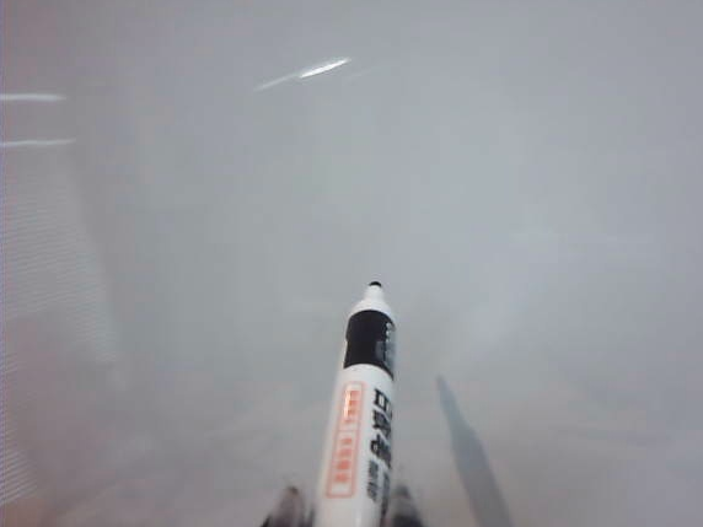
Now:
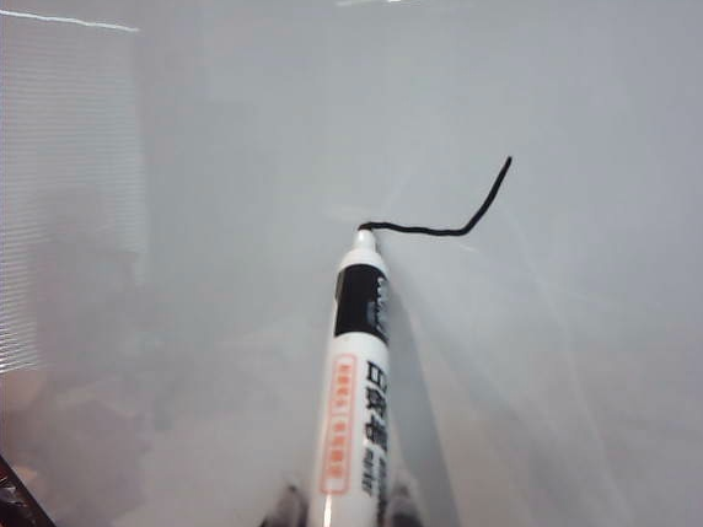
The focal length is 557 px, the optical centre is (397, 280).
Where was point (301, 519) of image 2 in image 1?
on the gripper
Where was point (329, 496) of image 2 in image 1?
moved
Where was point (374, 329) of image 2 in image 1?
moved
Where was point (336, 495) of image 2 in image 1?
moved
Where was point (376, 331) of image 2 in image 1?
moved
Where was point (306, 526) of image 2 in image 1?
on the gripper
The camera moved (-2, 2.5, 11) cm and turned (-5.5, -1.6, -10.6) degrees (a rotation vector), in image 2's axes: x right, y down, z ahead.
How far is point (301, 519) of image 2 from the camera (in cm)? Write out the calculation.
Same point in image 1: it moves with the camera, so can't triangulate
Depth ≈ 8.7 cm
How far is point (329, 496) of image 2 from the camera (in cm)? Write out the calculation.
Same point in image 1: it moved, so can't triangulate
Depth ≈ 9.2 cm
